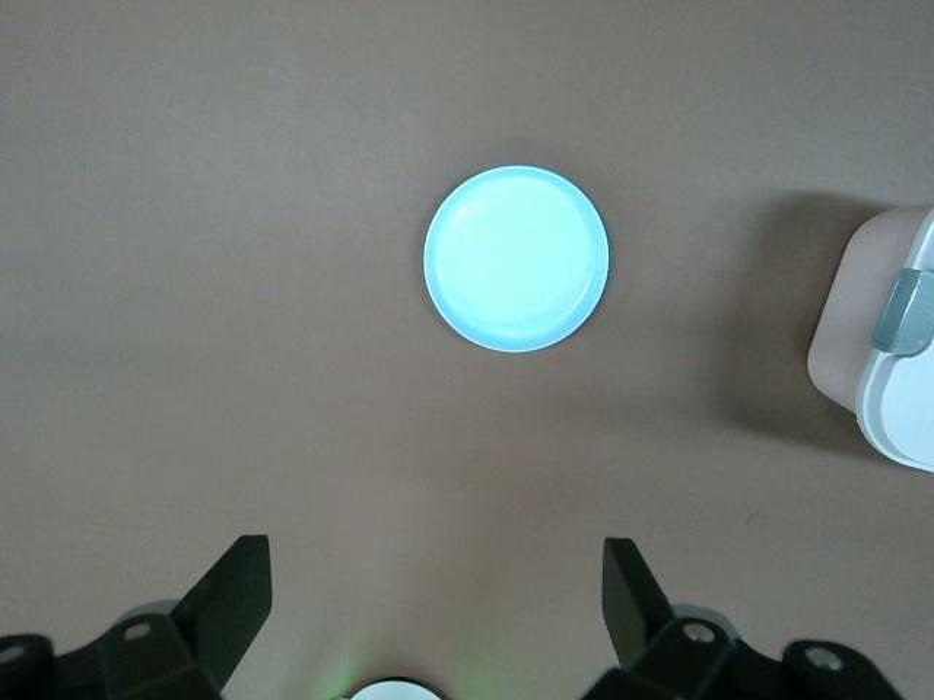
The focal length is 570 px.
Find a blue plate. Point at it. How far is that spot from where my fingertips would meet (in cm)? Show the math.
Where the fingertips would meet: at (436, 570), depth: about 16.4 cm
Blue plate: at (517, 255), depth: about 57.8 cm
Forward = object depth - fingertip depth = 57.8 - 16.4 = 41.4 cm
Right of the fingertips: about 5.7 cm
Down from the fingertips: about -16.5 cm
Distance = sqrt(forward^2 + right^2 + down^2) = sqrt(41.4^2 + 5.7^2 + (-16.5)^2) = 44.9 cm
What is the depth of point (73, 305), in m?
0.618
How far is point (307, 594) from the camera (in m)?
0.685
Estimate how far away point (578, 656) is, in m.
0.688
